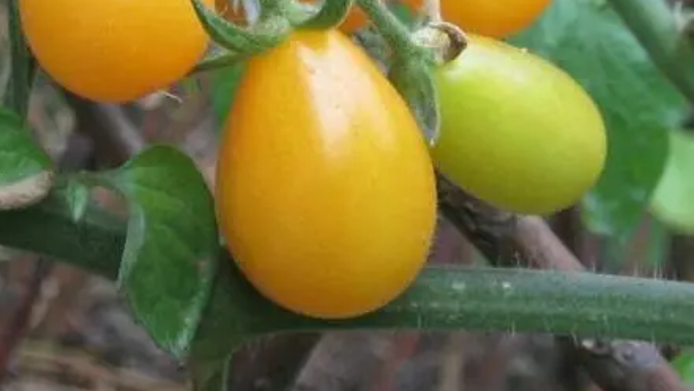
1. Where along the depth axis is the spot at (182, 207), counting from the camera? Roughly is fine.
33cm
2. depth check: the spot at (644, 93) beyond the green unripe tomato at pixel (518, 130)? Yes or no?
Yes
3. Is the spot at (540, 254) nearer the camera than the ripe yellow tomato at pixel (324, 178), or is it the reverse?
The ripe yellow tomato at pixel (324, 178)
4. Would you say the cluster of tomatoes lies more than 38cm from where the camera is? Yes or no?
No
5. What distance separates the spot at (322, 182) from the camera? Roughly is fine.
30cm
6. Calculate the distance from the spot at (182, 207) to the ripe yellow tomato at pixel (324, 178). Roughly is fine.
4cm
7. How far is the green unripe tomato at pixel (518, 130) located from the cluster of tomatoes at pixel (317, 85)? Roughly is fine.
4cm
